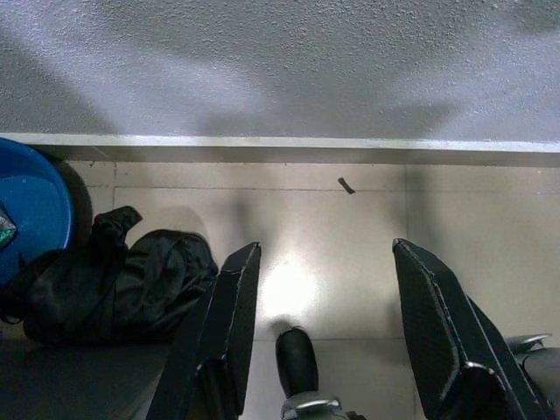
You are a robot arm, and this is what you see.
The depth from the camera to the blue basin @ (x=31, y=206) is 663 mm.
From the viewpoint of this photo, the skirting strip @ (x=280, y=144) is 606 mm away.
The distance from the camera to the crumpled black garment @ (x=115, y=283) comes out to 595 mm.
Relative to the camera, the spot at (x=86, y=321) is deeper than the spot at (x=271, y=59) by 186 mm.
